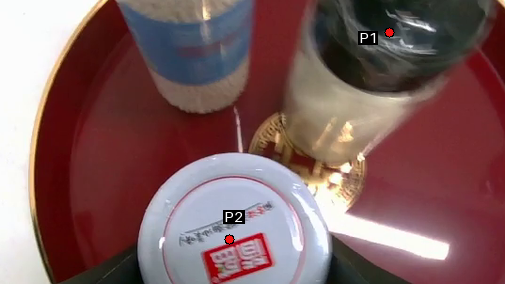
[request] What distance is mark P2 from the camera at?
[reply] 4.4 inches from the camera.
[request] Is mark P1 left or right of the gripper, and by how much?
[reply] 1.9 inches to the right or so.
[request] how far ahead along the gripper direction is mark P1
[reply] Looks like 1.3 inches.
